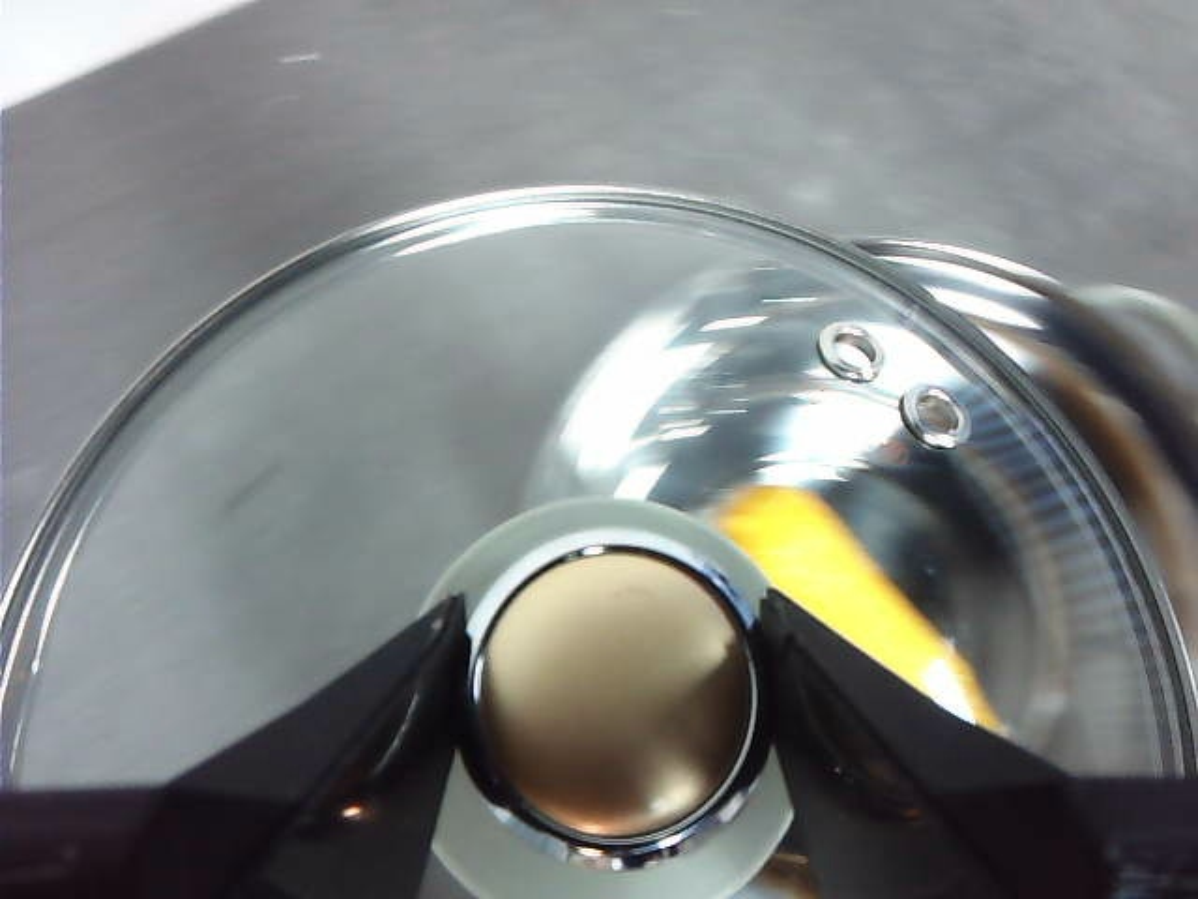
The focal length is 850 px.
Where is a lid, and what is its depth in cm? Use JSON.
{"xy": [268, 506], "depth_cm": 40.8}
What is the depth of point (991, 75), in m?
0.512
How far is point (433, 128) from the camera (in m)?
0.482
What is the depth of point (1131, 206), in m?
0.488
